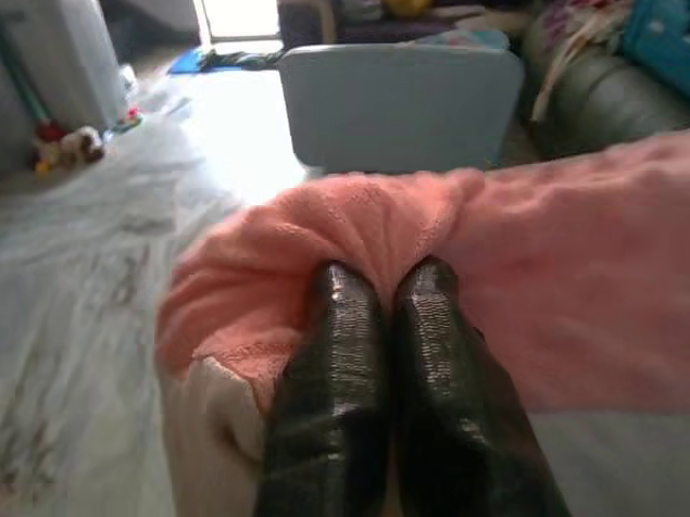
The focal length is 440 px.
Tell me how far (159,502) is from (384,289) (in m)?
0.938

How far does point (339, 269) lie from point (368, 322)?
20 millimetres

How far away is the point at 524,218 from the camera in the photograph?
0.110m

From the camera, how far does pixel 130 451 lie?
0.894 metres

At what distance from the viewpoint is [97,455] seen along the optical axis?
89.3cm

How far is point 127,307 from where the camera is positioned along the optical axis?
1.168m

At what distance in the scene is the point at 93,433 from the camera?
92.3cm

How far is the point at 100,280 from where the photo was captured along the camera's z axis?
4.103ft

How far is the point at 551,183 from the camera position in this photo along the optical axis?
0.390ft

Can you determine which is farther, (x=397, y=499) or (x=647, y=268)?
(x=647, y=268)

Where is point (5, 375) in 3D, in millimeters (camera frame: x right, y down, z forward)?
(-786, 271, 1035)

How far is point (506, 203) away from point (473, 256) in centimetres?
1.9

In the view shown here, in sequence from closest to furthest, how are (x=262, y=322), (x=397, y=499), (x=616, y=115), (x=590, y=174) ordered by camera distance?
1. (x=397, y=499)
2. (x=262, y=322)
3. (x=590, y=174)
4. (x=616, y=115)

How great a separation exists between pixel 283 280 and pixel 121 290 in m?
1.267

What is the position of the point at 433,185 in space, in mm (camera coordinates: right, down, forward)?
(24, -20, 122)

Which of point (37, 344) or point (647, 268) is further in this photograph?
point (37, 344)

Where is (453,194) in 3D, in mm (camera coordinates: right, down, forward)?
(29, -17, 116)

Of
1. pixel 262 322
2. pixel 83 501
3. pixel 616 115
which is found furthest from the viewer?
pixel 616 115

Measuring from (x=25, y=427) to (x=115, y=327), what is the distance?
0.275 meters

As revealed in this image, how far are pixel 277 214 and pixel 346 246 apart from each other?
0.071 feet

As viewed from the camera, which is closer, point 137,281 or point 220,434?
point 220,434

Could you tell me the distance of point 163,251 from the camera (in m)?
1.329

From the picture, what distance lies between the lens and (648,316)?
108mm
